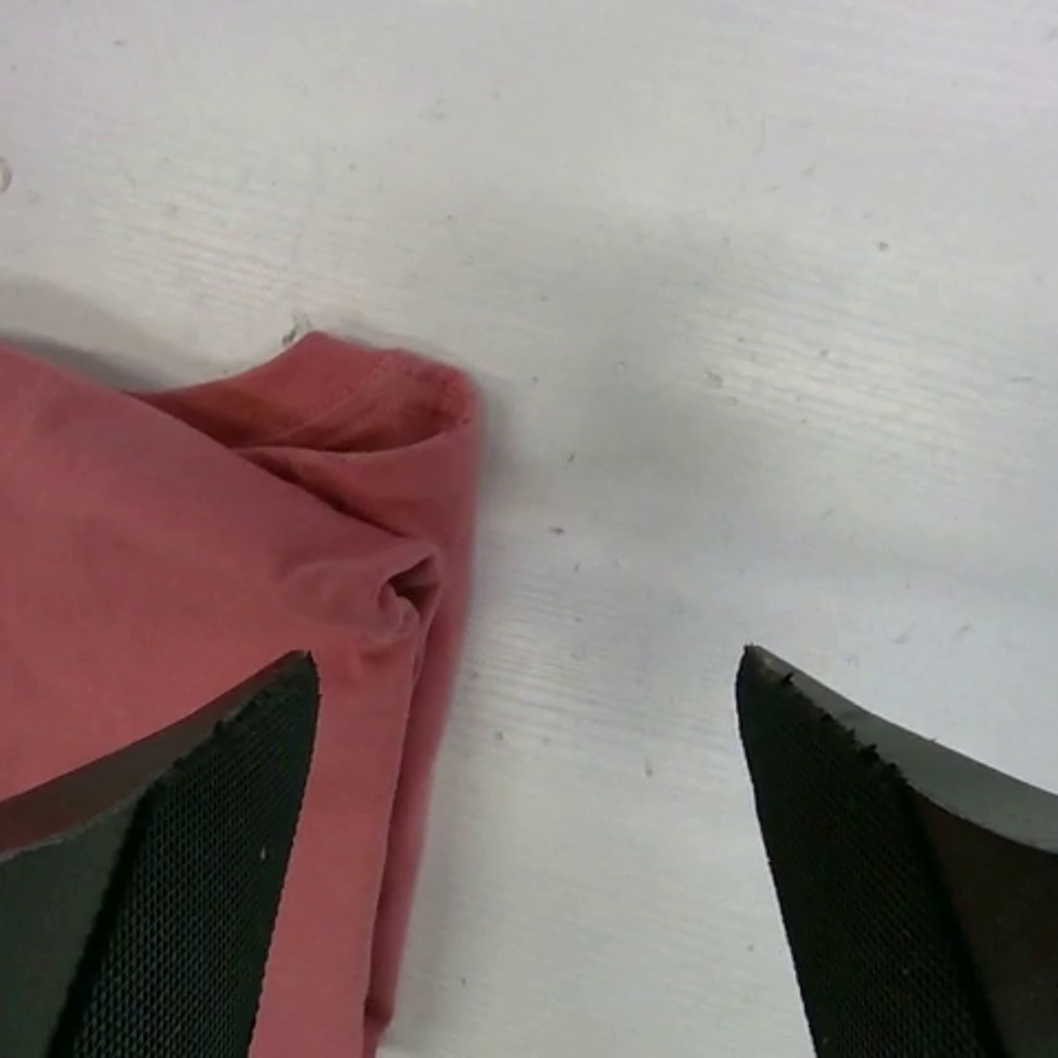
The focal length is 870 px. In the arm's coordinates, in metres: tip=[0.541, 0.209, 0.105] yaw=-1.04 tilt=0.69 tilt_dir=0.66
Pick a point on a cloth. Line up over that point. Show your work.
Cloth: at (60, 556)
Where the gripper would land: (565, 548)
Error right in the image ≈ -0.123 m
Error up in the image ≈ 0.002 m
Image right, in the arm's axes = (cos(yaw), sin(yaw)) = (cos(-1.04), sin(-1.04)) = (0.506, -0.862)
Image up, in the arm's axes = (-sin(yaw), cos(yaw)) = (0.862, 0.506)
Move = error right × image right + error up × image up = -0.123 × (0.506, -0.862) + 0.002 × (0.862, 0.506) = (-0.061, 0.107) m
New position = tip + move = (0.541, 0.209) + (-0.061, 0.107) = (0.480, 0.316) m
Length of the move = √((-0.061)² + 0.107²) = 0.123 m
Lined up to begin with (within 0.02 m)? 0.123 ≥ 0.02, so no
